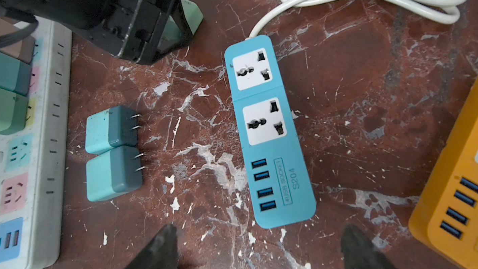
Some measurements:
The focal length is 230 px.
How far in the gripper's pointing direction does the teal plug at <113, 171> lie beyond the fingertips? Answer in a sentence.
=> The along-axis distance from the fingertips to the teal plug at <113, 171> works out to 110 millimetres.
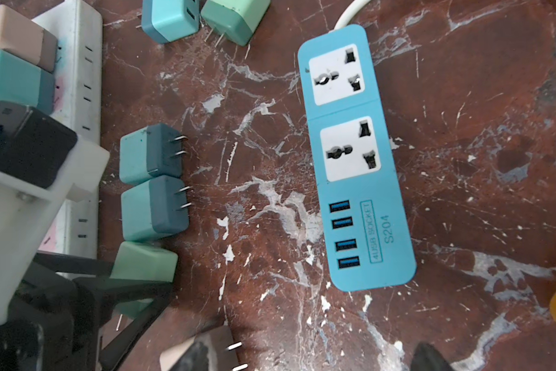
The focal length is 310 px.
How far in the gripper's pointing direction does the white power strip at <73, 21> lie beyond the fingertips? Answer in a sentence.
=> The along-axis distance from the fingertips to the white power strip at <73, 21> works out to 285 millimetres.
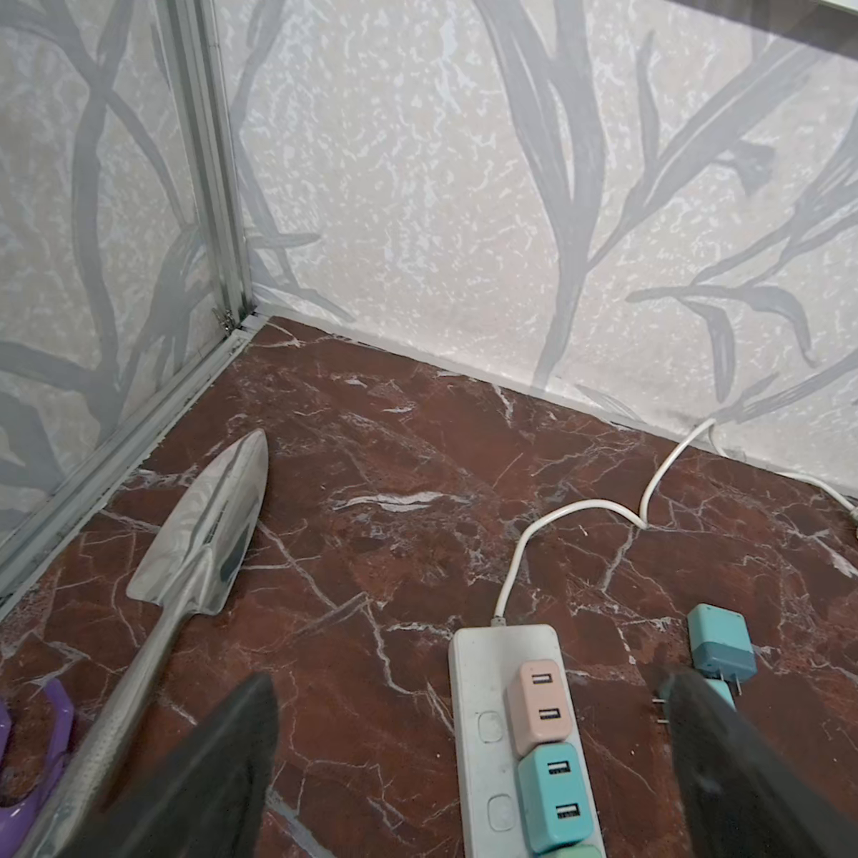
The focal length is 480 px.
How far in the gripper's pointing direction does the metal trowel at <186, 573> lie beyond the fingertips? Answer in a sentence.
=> The along-axis distance from the fingertips to the metal trowel at <186, 573> works out to 205 millimetres.
